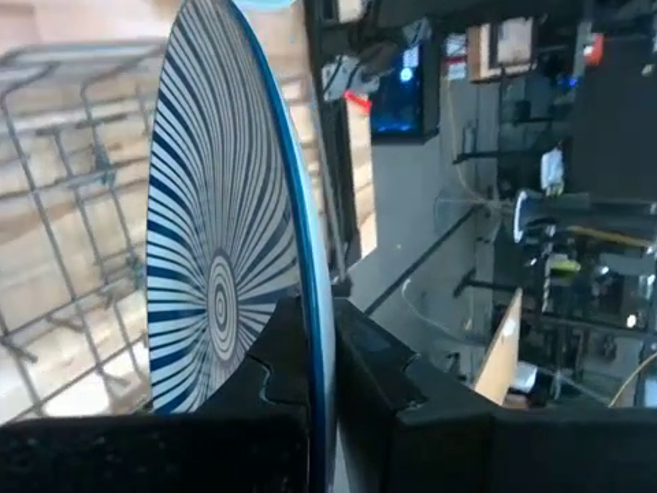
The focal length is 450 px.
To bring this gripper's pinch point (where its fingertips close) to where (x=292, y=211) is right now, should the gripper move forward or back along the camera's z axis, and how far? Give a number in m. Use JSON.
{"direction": "back", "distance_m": 0.031}

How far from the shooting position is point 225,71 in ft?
0.40

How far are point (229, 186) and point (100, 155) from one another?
1.083ft

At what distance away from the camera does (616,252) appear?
3.82m

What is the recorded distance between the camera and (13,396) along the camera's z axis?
345 mm

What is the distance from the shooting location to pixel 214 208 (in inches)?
5.62

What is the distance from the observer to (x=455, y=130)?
4.11 meters

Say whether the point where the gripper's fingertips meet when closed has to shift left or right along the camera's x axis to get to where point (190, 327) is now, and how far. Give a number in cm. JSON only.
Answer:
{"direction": "left", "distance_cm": 5.3}

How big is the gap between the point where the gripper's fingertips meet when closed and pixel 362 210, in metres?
0.78

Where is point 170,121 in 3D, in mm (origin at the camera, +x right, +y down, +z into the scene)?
(-57, -45, 157)

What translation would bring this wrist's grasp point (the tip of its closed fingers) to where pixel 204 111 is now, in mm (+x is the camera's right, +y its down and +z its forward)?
(-39, -60, 28)

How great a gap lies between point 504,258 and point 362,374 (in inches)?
194.62

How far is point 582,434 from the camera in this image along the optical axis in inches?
1.51

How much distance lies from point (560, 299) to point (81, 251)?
4349 millimetres

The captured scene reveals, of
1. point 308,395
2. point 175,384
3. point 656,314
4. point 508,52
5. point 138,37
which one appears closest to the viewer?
point 308,395

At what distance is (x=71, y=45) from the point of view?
373 millimetres

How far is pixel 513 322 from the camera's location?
357.5 cm

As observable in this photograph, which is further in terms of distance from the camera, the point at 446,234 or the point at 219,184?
the point at 446,234

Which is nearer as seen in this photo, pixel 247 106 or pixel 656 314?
pixel 247 106

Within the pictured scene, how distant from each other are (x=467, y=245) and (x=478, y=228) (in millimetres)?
246

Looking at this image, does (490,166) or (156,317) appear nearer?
(156,317)

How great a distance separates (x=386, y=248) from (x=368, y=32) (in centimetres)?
257.9

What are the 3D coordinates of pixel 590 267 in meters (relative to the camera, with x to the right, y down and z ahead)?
(2.179, 0.177, 3.938)

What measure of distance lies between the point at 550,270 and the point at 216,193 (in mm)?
4369

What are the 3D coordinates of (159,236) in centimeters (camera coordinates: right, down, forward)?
(-6.9, -0.4, 17.7)

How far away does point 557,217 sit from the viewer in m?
3.79

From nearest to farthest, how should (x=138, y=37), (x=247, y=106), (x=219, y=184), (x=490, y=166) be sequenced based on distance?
(x=247, y=106) → (x=219, y=184) → (x=138, y=37) → (x=490, y=166)
